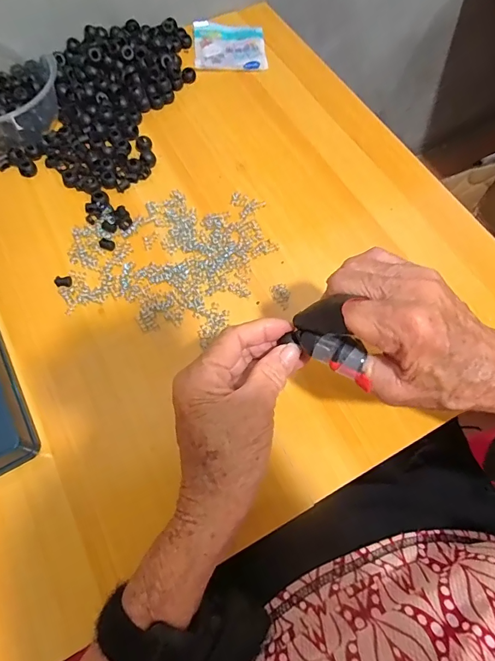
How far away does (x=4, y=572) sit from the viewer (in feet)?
0.937

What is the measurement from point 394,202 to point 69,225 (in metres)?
0.344

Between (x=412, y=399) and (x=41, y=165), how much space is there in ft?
1.485

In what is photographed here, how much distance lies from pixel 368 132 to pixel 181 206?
0.240 m

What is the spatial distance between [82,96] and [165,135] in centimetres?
10.3

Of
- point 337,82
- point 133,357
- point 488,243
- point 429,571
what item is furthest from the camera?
point 337,82

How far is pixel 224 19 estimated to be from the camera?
0.568 meters

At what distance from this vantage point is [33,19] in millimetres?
486

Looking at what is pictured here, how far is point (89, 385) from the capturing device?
0.346 meters

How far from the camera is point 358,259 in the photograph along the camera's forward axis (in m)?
0.264

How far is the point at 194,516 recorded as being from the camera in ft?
0.740

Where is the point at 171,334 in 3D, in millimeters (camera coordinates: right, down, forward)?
(-69, 3, 368)

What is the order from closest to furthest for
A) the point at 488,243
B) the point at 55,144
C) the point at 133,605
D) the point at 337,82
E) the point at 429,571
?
the point at 133,605 → the point at 429,571 → the point at 488,243 → the point at 55,144 → the point at 337,82

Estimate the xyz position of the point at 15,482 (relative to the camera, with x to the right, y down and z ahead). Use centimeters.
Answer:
(-17.9, 11.6, 31.0)

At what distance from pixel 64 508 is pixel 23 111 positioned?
0.419 meters

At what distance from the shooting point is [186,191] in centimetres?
43.6

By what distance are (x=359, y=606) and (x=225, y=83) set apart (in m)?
0.558

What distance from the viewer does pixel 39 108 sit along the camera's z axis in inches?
18.41

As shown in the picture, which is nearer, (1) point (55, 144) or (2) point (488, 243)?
(2) point (488, 243)

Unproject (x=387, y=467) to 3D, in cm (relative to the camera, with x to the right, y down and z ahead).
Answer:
(11.7, 11.5, 33.9)

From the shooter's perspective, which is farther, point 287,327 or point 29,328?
point 29,328

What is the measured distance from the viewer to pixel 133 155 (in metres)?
0.448

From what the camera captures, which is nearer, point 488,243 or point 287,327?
point 287,327
